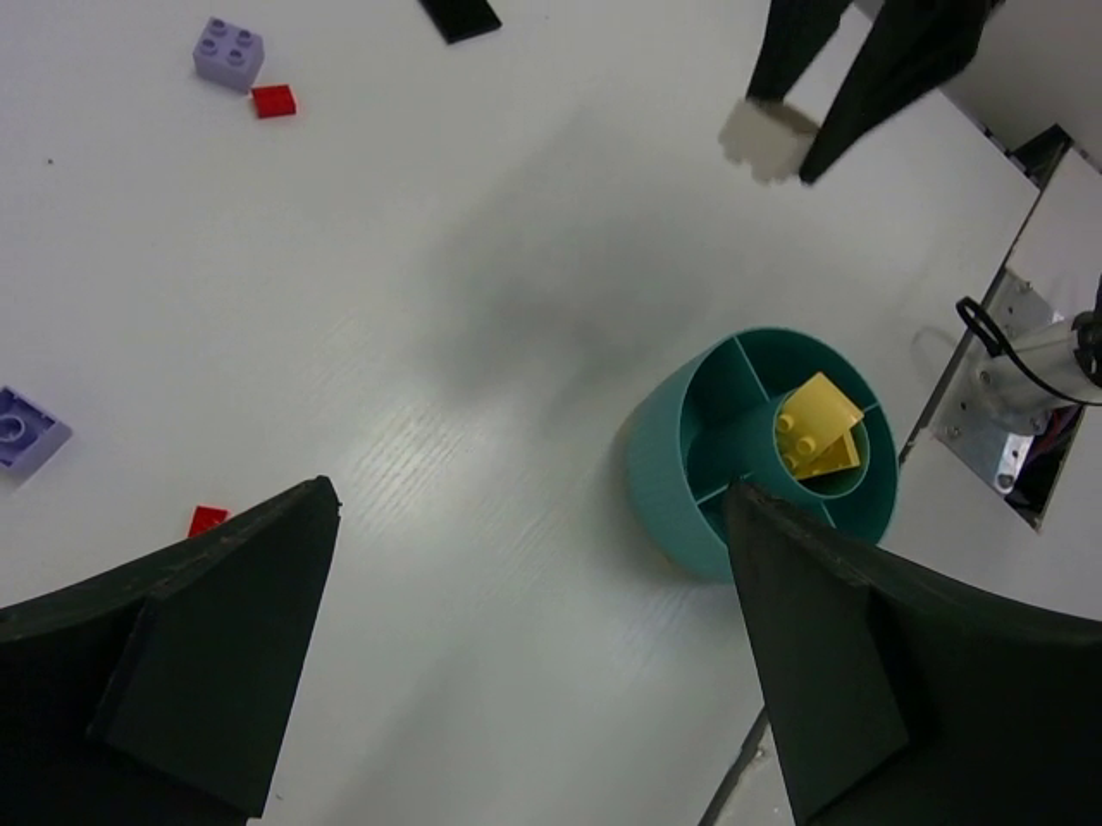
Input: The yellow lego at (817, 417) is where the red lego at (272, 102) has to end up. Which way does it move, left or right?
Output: right
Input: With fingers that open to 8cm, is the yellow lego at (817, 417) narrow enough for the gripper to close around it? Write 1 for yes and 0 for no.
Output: 1
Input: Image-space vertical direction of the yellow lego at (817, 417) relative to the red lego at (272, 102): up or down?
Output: down
